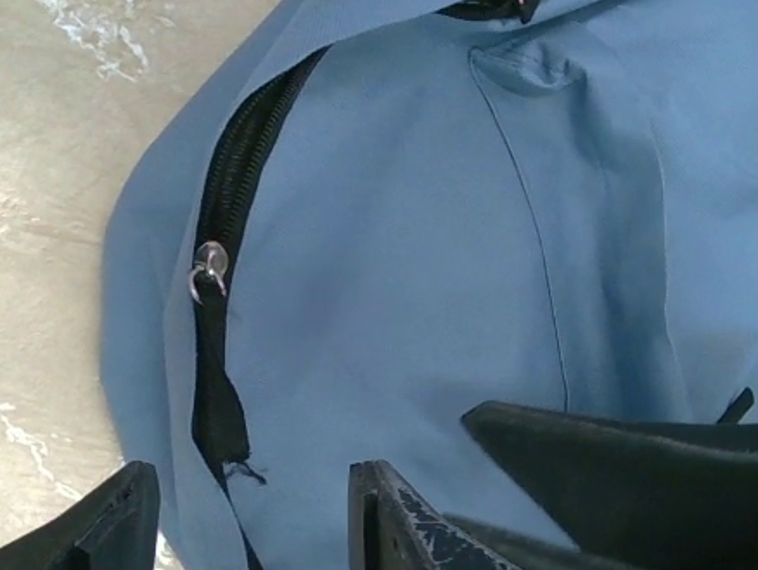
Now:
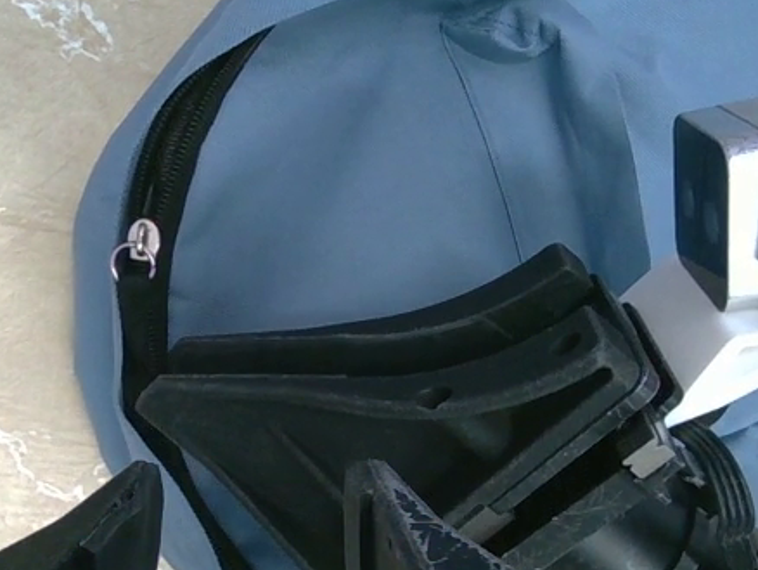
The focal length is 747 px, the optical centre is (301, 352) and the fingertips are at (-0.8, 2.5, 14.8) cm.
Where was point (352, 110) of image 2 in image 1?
[390, 136]
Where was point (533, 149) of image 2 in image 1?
[558, 177]
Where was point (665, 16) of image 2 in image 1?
[682, 55]
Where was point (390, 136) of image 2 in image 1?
[417, 161]
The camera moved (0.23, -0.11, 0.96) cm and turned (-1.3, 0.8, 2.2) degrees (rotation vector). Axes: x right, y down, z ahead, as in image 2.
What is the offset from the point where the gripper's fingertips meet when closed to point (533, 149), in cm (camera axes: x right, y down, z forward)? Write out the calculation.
In image 1: (558, 177)
Lens distortion: small
Corrected for the turn = (558, 177) rotated by (1.3, -0.8, -2.2) degrees = (541, 150)
Parallax in x = 541 − 533 = 8 px, too small to triangulate
Estimated depth ≈ 28.7 cm
Right of the camera = (x − centre x) × depth ÷ focal length = (533 − 301) × 28.7 ÷ 747 = 8.9 cm
Down from the camera = (y − centre y) × depth ÷ focal length = (149 − 352) × 28.7 ÷ 747 = -7.8 cm
Offset = (right, down, depth) − fingertips = (8.9, -7.8, 28.7) − (-0.8, 2.5, 14.8) = (9.7, -10.3, 13.9) cm
Between the fingers? no
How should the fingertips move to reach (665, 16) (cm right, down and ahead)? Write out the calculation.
In image 1: (682, 55)
Lens distortion: small
Corrected for the turn = (682, 55) rotated by (1.3, -0.8, -2.2) degrees = (661, 23)
Parallax in y = 23 − 16 = 7 px, too small to triangulate
Estimated depth ≈ 28.7 cm
Right of the camera ≈ 14.2 cm
Down from the camera ≈ -13.1 cm
Offset = (right, down, depth) − fingertips = (14.2, -13.1, 28.7) − (-0.8, 2.5, 14.8) = (15.0, -15.6, 13.9) cm
Between the fingers? no
